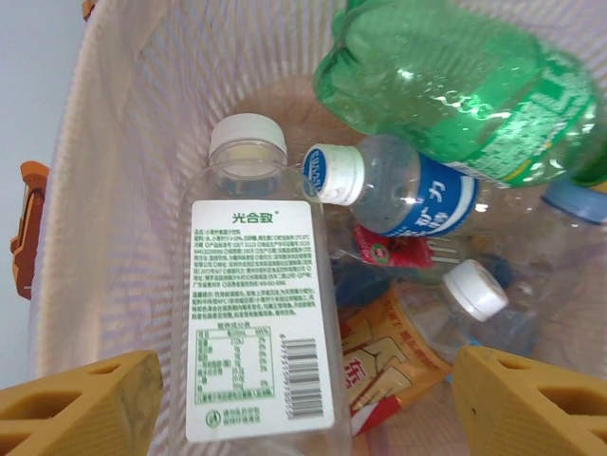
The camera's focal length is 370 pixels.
Prompt: Looking at this photo, what's the depth of the big green bottle at (465, 90)? No need to be exact.
Response: 14 cm.

Prompt: Looking at this photo, what's the depth of the point at (194, 350)? No need to be exact.
Response: 14 cm.

Prompt: Looking at this photo, what's the depth of the white label at (256, 313)? No need to be exact.
Response: 15 cm.

Prompt: Looking at this photo, what's the depth of the point at (422, 338)? No need to be exact.
Response: 19 cm.

Prompt: Looking at this photo, what's the depth of the point at (285, 202)? No need to be exact.
Response: 17 cm.

Prompt: Looking at this photo, what's the depth of the point at (405, 200)? No need to be exact.
Response: 19 cm.

Prompt: distance from camera to the point at (57, 203)? No need to be exact.
Response: 10 cm.

